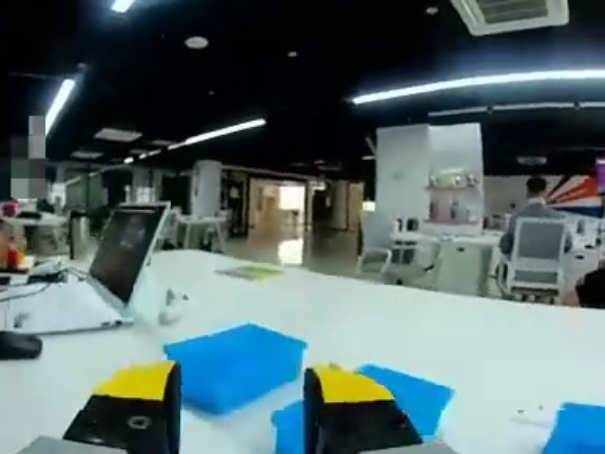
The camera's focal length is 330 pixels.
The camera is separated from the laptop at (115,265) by 0.667 m.
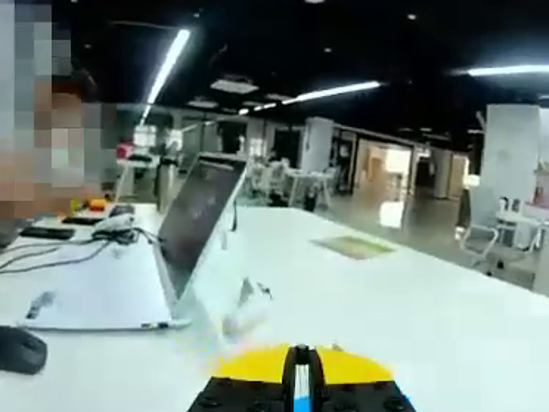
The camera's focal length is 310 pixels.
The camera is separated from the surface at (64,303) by 0.384 m.
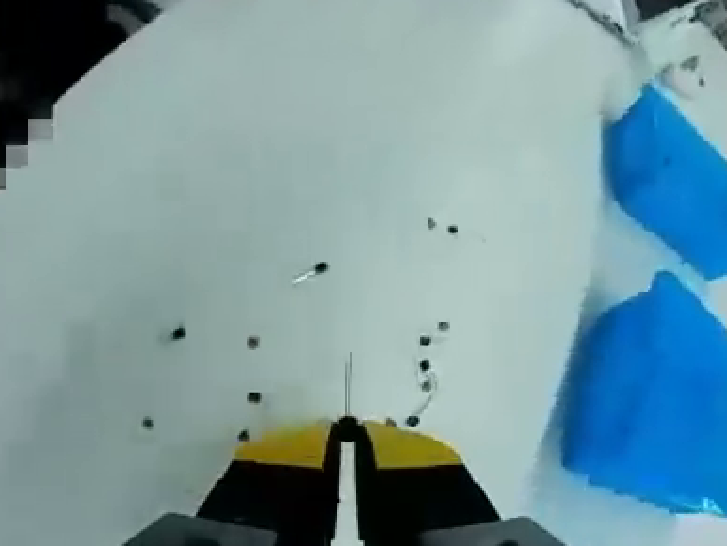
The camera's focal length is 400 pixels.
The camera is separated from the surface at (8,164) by 0.159 m.
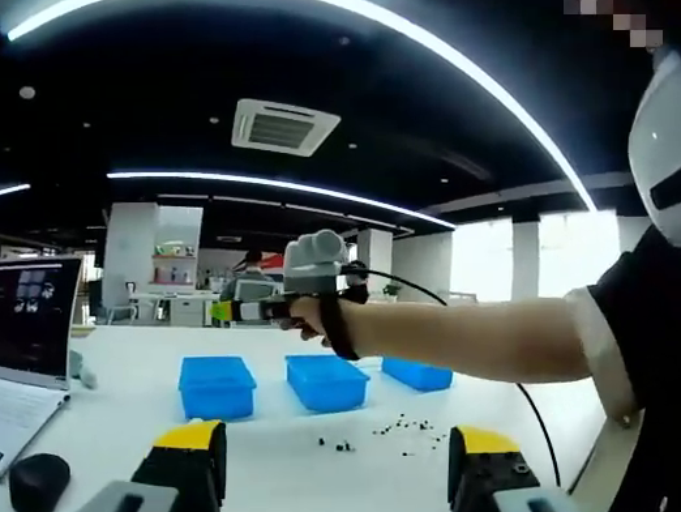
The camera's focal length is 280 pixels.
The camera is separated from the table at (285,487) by 0.197 m.
